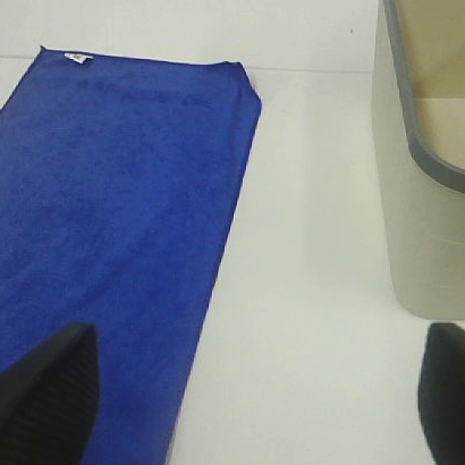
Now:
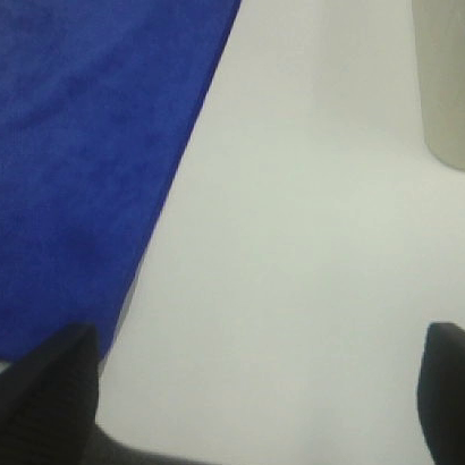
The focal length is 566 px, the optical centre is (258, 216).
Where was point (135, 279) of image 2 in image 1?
[174, 432]
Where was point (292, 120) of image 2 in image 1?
[288, 283]
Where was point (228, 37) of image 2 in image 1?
[233, 214]
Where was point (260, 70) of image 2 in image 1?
[260, 241]
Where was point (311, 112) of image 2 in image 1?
[302, 275]
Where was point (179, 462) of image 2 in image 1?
out of view
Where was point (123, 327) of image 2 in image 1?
out of view
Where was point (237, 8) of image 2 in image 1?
[239, 187]
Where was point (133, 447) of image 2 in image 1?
out of view
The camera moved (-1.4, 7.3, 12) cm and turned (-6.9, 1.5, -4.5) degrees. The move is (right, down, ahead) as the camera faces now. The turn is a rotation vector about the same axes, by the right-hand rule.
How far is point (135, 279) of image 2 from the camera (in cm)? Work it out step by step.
Match in image 1: (174, 432)
Lens distortion: small
Without the rotation = (174, 432) rotated by (6.9, -1.5, 4.5) degrees = (149, 350)
Shift in y = 350 − 279 = 71 px
Pixels from centre = 350 − 216 = 134 px
Depth = (focal length × move down − pixels from centre × move ahead) / shift = (566 × 7.3 − 134 × 12) / 71 = (4131.8 − 1608) / 71 = 2523.8 / 71 = 35.5 cm
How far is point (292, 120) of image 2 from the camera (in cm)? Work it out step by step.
Match in image 1: (288, 283)
Lens distortion: small
Without the rotation = (288, 283) rotated by (6.9, -1.5, 4.5) degrees = (270, 216)
Shift in y = 216 − 120 = 96 px
Pixels from centre = 216 − 216 = 0 px
Depth = (focal length × move down − pixels from centre × move ahead) / shift = (566 × 7.3 − 0 × 12) / 96 = (4131.8 − 0) / 96 = 4131.8 / 96 = 43.0 cm
